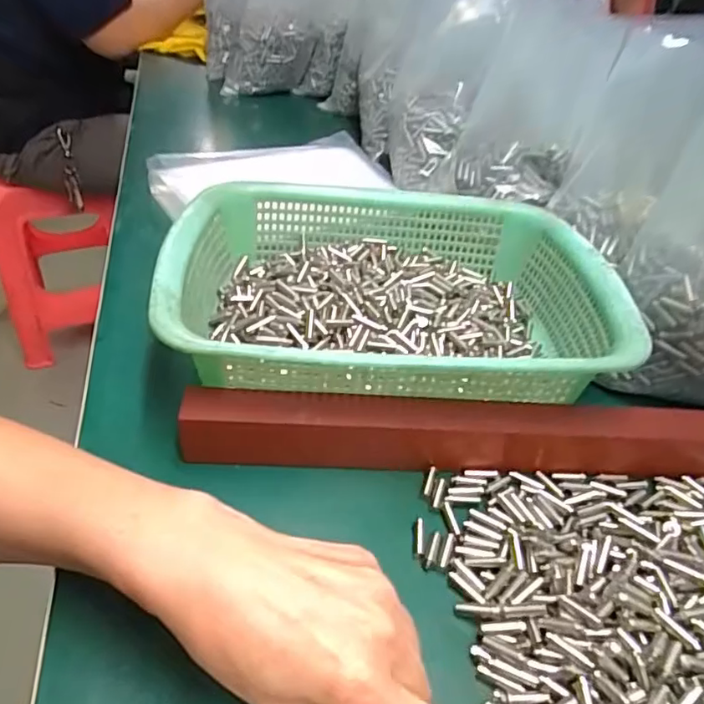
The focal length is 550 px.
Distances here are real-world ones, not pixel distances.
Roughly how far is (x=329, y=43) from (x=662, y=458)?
757 mm

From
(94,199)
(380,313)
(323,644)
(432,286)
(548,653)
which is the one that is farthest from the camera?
(94,199)

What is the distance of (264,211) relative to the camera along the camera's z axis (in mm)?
455

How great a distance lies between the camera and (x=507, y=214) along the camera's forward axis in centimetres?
46.5

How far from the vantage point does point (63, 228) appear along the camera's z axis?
1573 millimetres

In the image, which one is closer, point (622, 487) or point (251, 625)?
point (251, 625)

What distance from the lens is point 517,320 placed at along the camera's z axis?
44.1cm

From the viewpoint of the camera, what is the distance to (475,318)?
1.354 feet

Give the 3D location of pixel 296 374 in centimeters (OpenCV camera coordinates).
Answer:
(-3.2, 1.3, 31.4)

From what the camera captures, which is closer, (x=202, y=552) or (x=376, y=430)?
(x=202, y=552)

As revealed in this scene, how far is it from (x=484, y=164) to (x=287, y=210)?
0.190 metres

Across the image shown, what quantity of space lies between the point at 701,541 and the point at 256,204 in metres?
0.380

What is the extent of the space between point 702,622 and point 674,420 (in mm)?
129

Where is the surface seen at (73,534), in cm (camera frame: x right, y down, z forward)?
(-10.9, 7.2, 21.7)

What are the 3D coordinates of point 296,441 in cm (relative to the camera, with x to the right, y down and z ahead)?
(-3.2, 5.1, 31.2)

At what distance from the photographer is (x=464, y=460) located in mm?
337

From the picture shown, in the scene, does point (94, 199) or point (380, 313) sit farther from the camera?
point (94, 199)

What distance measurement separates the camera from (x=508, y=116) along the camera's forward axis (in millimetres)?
573

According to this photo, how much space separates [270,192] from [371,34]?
45.0cm

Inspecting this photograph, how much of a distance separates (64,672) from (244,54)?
835 millimetres

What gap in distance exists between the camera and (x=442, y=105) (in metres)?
0.616

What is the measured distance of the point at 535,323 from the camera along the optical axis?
440mm

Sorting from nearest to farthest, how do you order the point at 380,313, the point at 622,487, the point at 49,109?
the point at 622,487 → the point at 380,313 → the point at 49,109
